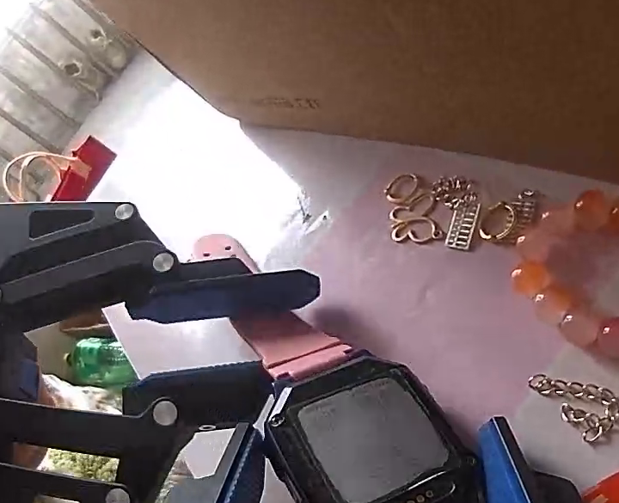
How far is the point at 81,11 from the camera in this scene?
2090 millimetres

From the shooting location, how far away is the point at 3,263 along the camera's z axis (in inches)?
6.03

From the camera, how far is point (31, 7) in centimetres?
197.0

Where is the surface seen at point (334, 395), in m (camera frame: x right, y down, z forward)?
(0.005, 0.034, 0.121)

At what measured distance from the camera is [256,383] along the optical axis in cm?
13.6

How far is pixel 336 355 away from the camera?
13.5 cm

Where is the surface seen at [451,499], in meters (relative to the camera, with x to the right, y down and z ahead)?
(0.030, 0.053, 0.101)

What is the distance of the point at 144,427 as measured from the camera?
12.6 centimetres

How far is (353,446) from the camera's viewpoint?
0.112 m

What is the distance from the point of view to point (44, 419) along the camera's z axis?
0.413ft

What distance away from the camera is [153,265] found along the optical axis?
15.5 cm

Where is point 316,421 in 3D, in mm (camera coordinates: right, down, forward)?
(1, 39, 116)
